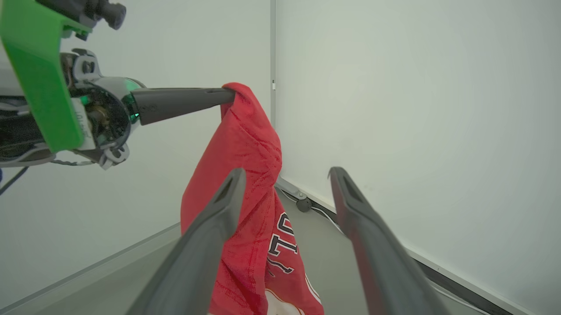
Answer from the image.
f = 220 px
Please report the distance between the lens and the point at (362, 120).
64.8 cm from the camera.
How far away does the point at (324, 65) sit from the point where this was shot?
About 68.6 cm.
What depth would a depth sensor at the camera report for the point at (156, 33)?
It's 54.2 cm away.
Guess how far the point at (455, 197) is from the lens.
The camera is 52.0 cm from the point at (455, 197).
